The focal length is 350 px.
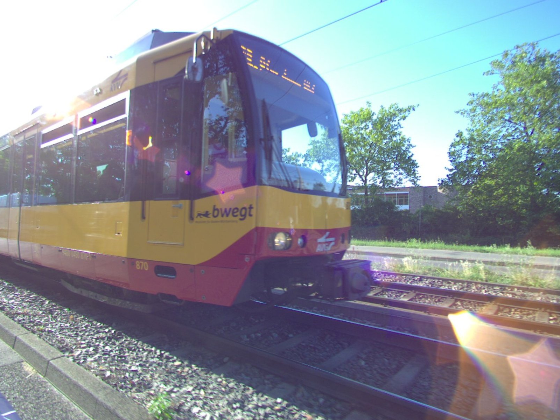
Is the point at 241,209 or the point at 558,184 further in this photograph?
the point at 558,184

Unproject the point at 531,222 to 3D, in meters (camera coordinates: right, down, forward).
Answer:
(16.88, 0.79, 24.71)

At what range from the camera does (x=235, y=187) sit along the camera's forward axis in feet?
10.9

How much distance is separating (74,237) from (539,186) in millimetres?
25620

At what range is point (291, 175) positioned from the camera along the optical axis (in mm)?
3488

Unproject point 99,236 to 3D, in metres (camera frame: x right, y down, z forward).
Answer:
(-2.34, 0.34, 4.39)

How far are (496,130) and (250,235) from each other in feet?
107

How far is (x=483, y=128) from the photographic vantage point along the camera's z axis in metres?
27.4

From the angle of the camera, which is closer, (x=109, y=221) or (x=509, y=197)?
(x=109, y=221)

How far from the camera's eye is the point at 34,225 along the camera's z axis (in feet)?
19.5

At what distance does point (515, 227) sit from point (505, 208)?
147 centimetres

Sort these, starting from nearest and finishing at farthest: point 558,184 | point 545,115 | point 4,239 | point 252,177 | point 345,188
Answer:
1. point 252,177
2. point 345,188
3. point 4,239
4. point 558,184
5. point 545,115

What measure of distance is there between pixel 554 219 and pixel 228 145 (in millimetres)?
27740

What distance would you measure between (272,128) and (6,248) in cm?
703

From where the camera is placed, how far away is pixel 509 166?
2372 centimetres

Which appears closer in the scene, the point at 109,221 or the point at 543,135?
the point at 109,221

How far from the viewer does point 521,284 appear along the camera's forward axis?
706 cm

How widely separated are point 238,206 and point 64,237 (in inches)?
133

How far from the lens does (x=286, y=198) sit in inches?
131

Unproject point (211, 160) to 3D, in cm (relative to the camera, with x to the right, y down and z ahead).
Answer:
(-72, -51, 363)

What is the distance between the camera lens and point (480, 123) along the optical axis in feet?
89.9

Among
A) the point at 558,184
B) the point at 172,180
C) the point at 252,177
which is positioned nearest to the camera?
the point at 252,177

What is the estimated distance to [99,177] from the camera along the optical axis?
4964 mm
